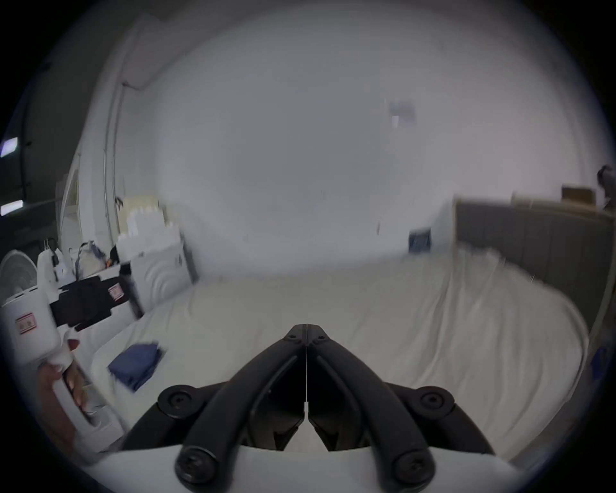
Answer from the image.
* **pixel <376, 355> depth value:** 16 inches.
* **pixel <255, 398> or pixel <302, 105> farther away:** Pixel <302, 105>.
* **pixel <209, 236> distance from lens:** 56 inches.
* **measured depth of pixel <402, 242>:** 47 inches.
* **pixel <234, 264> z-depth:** 56 inches.
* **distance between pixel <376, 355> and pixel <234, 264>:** 51 inches.
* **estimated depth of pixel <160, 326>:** 26 inches.
